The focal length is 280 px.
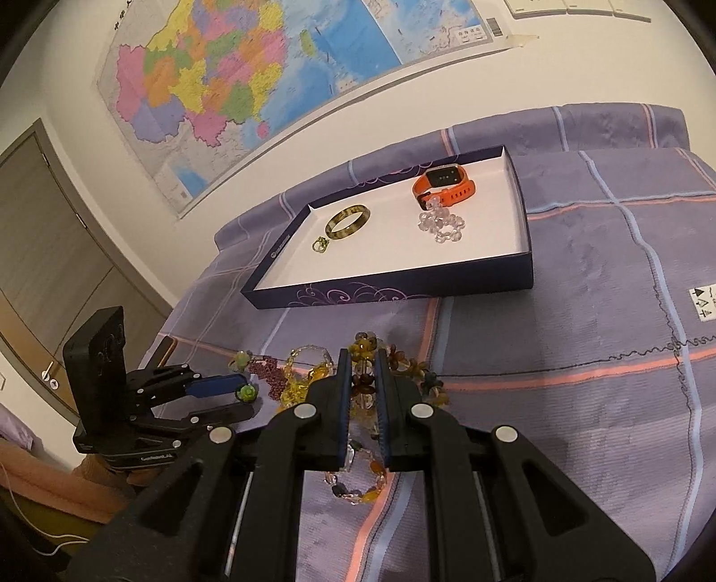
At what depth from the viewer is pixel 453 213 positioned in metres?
0.255

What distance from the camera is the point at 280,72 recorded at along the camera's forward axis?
0.332 metres

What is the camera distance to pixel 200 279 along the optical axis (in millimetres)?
557

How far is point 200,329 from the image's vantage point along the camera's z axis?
1.231ft

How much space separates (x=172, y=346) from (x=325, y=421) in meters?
0.445

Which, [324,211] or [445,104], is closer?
[445,104]

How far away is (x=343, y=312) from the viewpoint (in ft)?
0.781

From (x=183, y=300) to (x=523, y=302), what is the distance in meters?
0.615

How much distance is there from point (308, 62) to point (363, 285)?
36.9 cm

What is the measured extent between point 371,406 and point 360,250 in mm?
199

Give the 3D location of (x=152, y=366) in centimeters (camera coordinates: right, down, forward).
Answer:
(-37.6, 14.0, 37.7)

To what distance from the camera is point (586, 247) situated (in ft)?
0.485

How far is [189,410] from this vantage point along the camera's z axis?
24.8 centimetres

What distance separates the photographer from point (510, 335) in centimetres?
14.4

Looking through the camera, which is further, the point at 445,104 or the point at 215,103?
the point at 215,103

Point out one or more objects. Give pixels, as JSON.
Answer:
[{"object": "green-stone bracelet", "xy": [247, 393]}, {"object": "clear bead bracelet", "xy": [441, 225]}, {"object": "orange watch", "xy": [440, 184]}, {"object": "brown-amber bead necklace", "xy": [402, 365]}, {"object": "mottled bangle", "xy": [347, 222]}, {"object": "small green ring", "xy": [320, 243]}]

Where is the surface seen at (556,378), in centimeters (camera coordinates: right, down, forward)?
(10.2, 4.7, 11.1)
